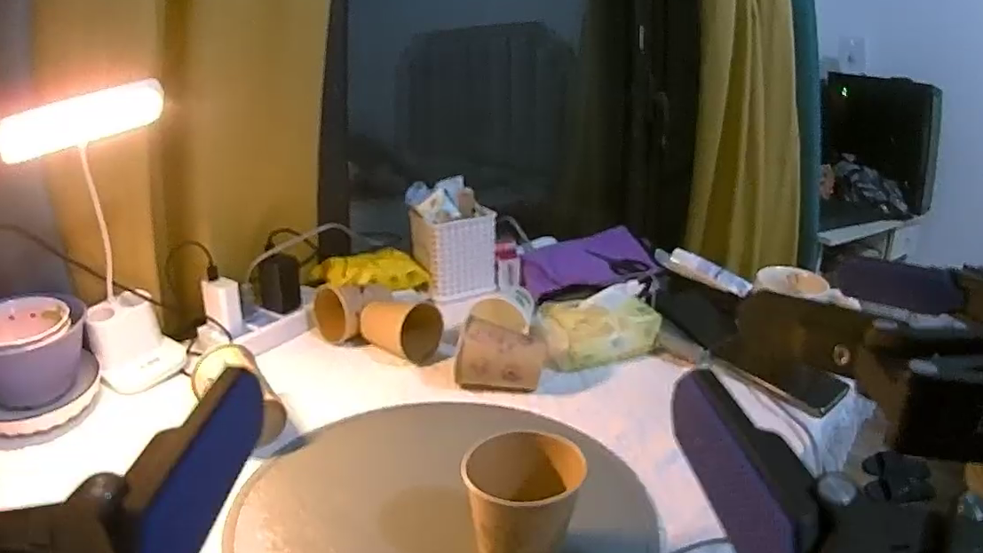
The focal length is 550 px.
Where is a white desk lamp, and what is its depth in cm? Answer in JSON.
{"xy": [129, 344], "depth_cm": 51.7}
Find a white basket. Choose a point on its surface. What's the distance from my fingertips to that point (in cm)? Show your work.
Where the fingertips would meet: at (462, 370), depth ≈ 13.1 cm
White basket: at (459, 252), depth ≈ 74.8 cm
Forward = object depth - fingertip depth = 74.8 - 13.1 = 61.7 cm
Right of the fingertips ≈ -0.5 cm
Down from the fingertips ≈ -0.2 cm
Total distance = sqrt(forward^2 + right^2 + down^2) = sqrt(61.7^2 + (-0.5)^2 + (-0.2)^2) = 61.7 cm
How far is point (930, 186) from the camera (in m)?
1.326
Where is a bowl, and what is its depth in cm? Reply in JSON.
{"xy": [25, 376], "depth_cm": 37.3}
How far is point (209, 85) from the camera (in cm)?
55.7
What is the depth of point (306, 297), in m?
0.709
